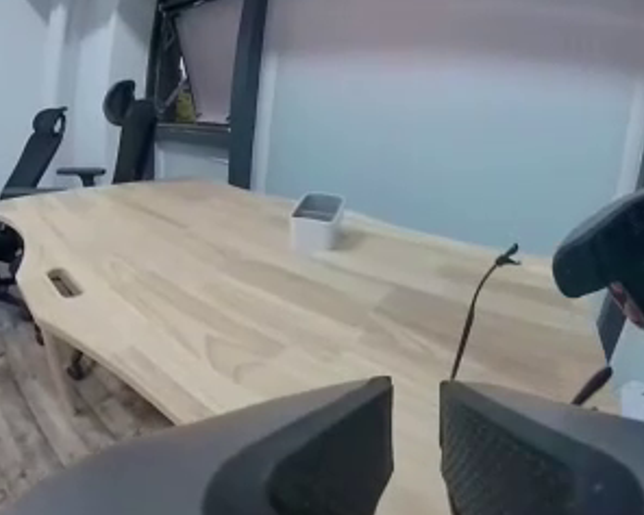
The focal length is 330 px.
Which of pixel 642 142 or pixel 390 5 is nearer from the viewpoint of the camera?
pixel 642 142

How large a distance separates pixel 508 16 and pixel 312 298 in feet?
3.817

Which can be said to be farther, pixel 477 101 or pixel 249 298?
pixel 477 101

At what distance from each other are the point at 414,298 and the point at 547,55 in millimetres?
1004

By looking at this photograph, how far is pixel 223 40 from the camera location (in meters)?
1.766

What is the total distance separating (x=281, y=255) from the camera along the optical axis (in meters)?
0.645

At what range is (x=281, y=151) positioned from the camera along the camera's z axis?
161.7 centimetres

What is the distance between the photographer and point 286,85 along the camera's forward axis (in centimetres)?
150.3

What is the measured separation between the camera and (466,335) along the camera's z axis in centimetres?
40.0

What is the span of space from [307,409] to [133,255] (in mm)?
604

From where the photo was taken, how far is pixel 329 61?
4.348 ft

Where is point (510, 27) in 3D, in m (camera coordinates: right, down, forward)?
(0.618, -0.813, 0.847)

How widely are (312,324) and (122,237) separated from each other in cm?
48.4

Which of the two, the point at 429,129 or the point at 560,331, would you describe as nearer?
the point at 560,331

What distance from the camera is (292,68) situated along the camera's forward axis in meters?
1.457

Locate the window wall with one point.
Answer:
(457,107)

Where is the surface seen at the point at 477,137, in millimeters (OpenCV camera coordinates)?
(547, -434, 1035)

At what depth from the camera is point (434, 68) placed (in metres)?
1.059
